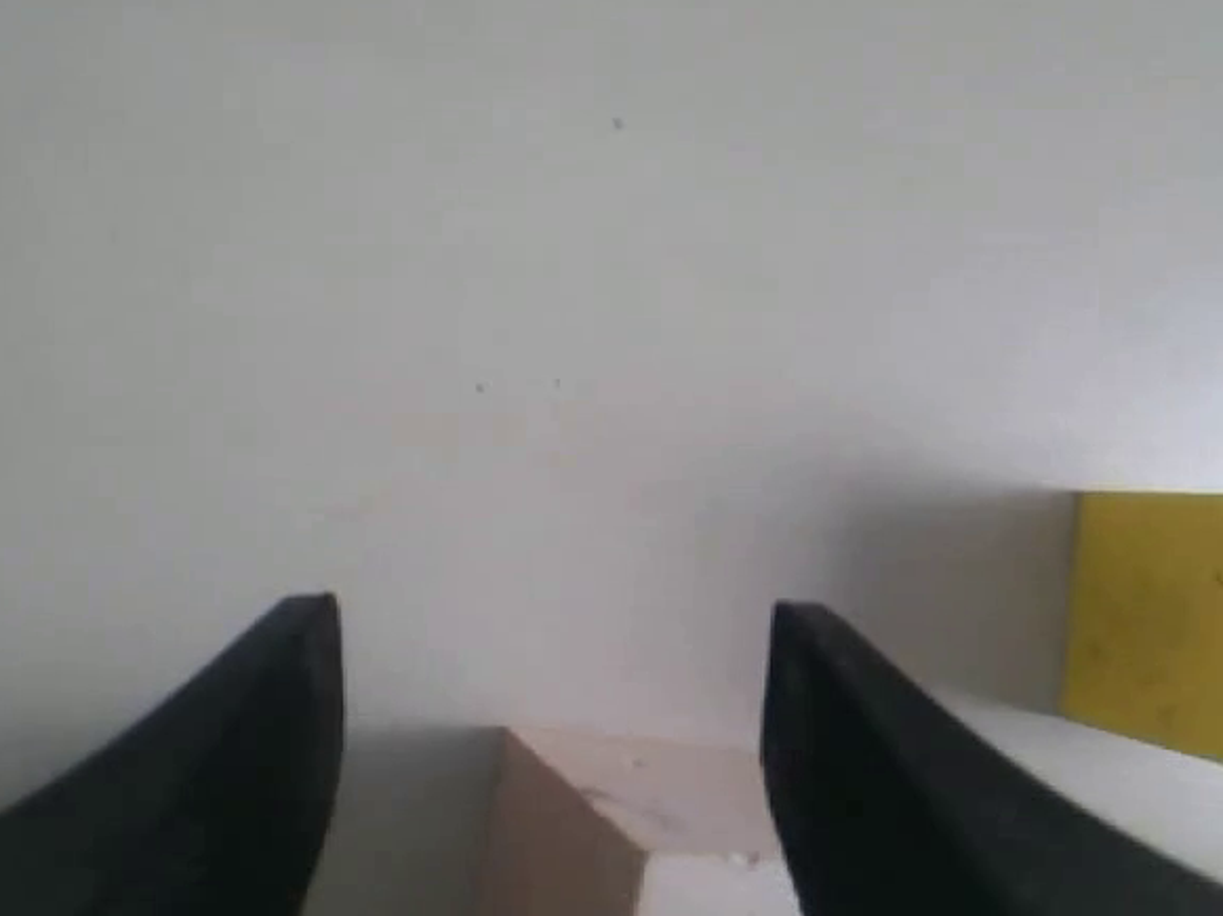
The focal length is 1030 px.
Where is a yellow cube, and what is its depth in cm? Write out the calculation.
Pixel: (1152, 605)
Edges: (1147, 493), (1147, 740)
Apparent size = 740 - 493 = 247 px
Real size: about 5.8 cm
Depth = focal length * real size / apparent size = 1030 * 5.8 / 247 = 24.2 cm
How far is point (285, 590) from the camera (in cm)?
21.4
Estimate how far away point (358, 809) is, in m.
0.217
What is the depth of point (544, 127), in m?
0.235
